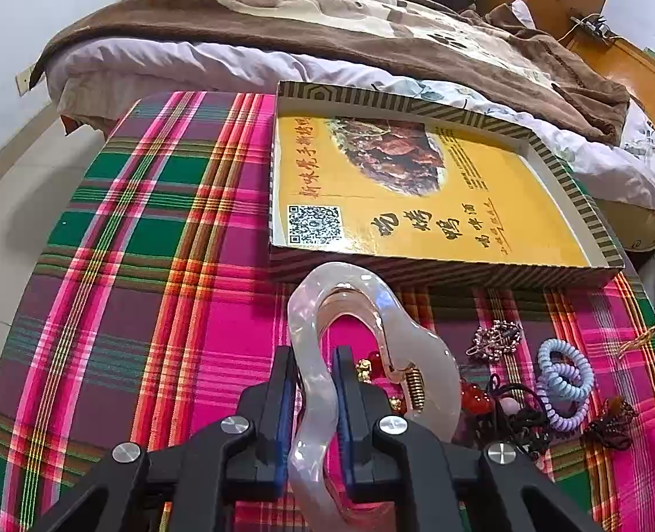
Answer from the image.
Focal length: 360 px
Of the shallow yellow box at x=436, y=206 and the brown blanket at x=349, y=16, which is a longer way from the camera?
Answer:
The brown blanket.
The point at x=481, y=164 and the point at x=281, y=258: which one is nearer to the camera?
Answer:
The point at x=281, y=258.
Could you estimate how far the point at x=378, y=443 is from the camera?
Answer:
7.3 cm.
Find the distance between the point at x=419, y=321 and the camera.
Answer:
22.2 cm.
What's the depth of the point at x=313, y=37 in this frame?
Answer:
65.1 cm.
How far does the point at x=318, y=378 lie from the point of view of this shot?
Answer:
9.6 cm.
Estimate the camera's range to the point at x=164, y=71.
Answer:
53.8 cm.
